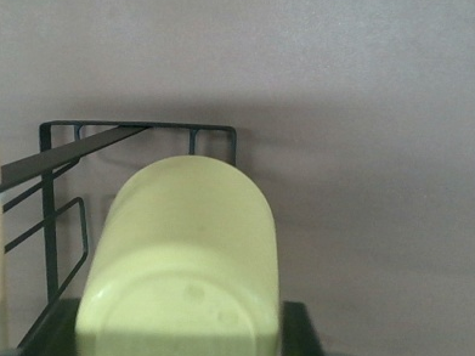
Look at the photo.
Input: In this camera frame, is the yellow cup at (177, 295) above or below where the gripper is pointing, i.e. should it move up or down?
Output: up
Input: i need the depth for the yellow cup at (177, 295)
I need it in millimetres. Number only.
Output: 134
